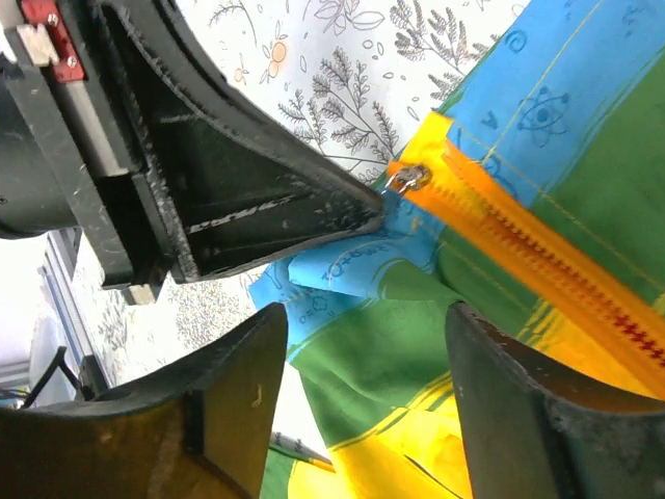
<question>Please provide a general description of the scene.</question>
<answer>A colourful fabric item with blue, green and yellow areas and an orange zipper lies on a white surface printed with plant drawings. A large black mechanical part extends in from the left, with its tip close to the end of the zipper. Two dark, blurred gripper fingers are visible at the bottom of the view.</answer>
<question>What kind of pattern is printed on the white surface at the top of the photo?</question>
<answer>Line-drawn leaves and plants</answer>
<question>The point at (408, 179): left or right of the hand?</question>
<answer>right</answer>
